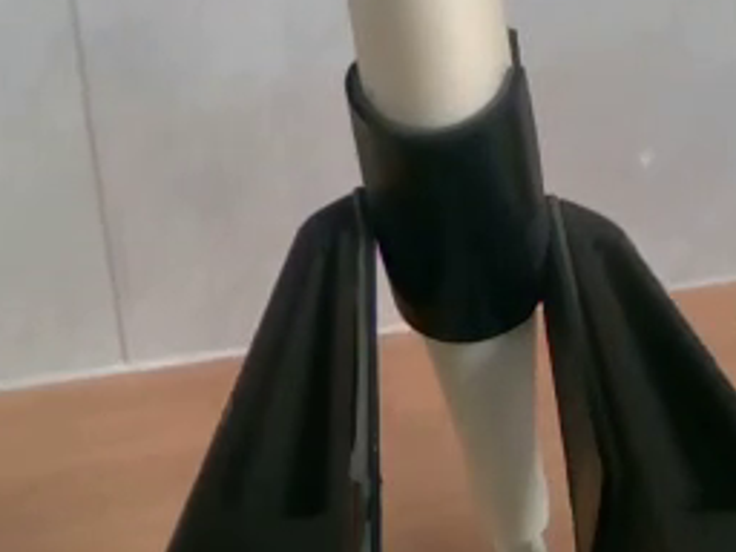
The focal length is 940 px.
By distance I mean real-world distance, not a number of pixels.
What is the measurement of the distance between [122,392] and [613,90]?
0.44 m

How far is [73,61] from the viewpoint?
603 mm

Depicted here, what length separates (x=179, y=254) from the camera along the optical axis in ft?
2.31

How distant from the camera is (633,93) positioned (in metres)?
0.72

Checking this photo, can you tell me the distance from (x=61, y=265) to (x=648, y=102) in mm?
468

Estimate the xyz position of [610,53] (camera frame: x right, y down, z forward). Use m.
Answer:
(0.184, -0.169, 0.698)

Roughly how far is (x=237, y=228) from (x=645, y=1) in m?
0.35

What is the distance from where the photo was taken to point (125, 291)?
2.336ft

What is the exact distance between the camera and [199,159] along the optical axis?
2.180 feet

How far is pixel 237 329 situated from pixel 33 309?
0.510 feet

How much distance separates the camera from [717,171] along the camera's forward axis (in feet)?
2.60

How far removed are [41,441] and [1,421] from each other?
3.7 cm

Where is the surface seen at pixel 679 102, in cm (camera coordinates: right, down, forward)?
(25.1, -14.0, 74.0)

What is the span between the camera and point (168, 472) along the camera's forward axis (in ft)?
2.00

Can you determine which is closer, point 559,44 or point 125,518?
point 125,518

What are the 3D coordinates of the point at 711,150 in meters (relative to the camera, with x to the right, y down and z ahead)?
(0.291, -0.106, 0.777)

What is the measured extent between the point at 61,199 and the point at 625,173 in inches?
17.46

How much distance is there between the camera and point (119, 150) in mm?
646

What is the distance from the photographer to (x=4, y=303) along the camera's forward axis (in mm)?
691
